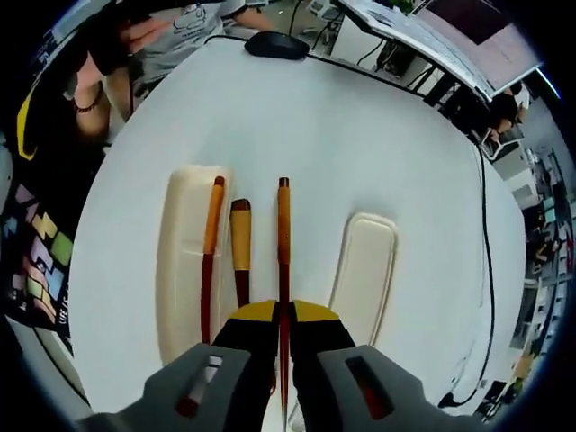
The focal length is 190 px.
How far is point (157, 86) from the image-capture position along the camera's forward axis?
182 mm

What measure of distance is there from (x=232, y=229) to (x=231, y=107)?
0.134 metres

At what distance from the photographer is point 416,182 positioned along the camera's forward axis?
0.182 m

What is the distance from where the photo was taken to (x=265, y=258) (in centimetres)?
14.2

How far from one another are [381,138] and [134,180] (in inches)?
10.78

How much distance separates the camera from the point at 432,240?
0.544 feet

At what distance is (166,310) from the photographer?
0.118 metres

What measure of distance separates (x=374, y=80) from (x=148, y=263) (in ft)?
1.271

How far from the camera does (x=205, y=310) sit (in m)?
0.121

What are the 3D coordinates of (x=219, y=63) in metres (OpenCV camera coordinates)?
(-0.098, -0.224, 0.203)

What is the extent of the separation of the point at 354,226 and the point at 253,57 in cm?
27.8

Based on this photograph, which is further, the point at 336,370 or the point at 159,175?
the point at 159,175

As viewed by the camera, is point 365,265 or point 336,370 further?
point 365,265

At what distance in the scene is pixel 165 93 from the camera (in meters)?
0.179

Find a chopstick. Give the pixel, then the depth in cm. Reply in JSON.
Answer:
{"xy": [283, 243], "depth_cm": 13.7}

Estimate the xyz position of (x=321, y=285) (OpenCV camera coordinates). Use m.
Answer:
(0.029, 0.056, 0.142)

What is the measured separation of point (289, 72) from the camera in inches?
8.14

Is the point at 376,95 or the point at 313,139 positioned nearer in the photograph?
the point at 313,139
